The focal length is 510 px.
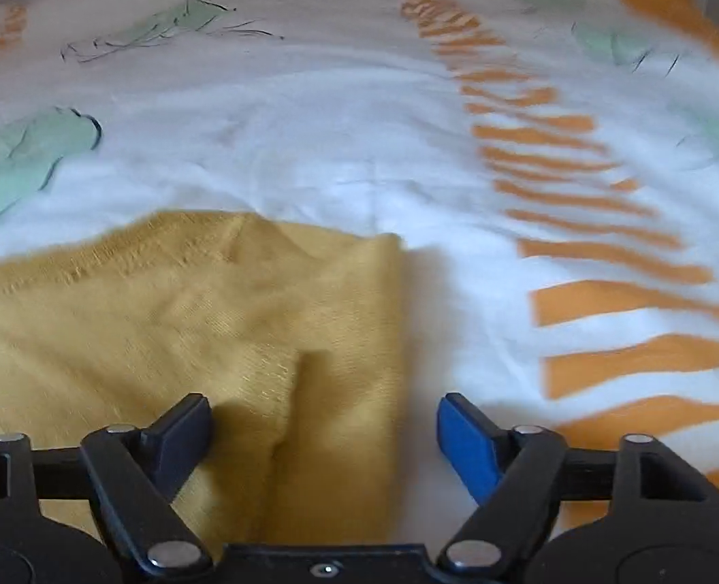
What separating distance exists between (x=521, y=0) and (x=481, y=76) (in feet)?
1.470

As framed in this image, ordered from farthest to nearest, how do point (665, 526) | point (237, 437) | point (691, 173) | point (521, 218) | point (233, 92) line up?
point (233, 92) > point (691, 173) > point (521, 218) > point (237, 437) > point (665, 526)

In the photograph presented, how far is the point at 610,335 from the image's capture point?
0.515 ft

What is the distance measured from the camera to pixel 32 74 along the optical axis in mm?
539

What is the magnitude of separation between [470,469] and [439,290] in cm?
8.7

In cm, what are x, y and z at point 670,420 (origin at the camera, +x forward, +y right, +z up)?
(12.9, 9.5, -3.9)

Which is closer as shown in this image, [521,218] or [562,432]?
[562,432]

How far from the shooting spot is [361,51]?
44.6cm

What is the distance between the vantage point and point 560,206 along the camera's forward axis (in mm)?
236

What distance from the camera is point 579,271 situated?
0.594 ft

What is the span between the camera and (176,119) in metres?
0.335

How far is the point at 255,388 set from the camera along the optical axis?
0.146m

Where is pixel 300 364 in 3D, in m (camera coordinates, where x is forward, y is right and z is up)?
(0.157, -0.018, -0.023)

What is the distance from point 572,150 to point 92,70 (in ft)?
1.739

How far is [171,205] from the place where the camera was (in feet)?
0.786

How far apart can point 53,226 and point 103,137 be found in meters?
0.126

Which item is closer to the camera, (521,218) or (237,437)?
(237,437)

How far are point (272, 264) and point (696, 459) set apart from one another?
0.543 ft

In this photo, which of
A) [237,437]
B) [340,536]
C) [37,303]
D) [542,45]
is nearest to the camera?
[340,536]

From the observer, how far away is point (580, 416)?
0.139 metres

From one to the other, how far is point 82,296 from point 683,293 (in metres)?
0.240

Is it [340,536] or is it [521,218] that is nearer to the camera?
[340,536]

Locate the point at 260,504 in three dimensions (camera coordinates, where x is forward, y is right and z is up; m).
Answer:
(0.118, -0.024, -0.053)
